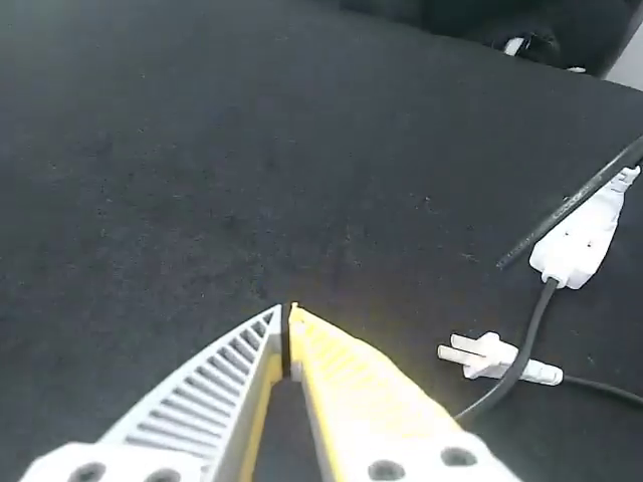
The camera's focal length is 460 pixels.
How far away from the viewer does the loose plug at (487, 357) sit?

19.0 centimetres

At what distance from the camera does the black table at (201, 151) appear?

27.0 centimetres

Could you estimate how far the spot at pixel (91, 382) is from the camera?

18.5 centimetres

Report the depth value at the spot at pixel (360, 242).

24.1 centimetres

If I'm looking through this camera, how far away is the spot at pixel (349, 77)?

33.1 centimetres

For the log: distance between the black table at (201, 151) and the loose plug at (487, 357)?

18.8 centimetres

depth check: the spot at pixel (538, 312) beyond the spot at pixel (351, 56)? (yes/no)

no

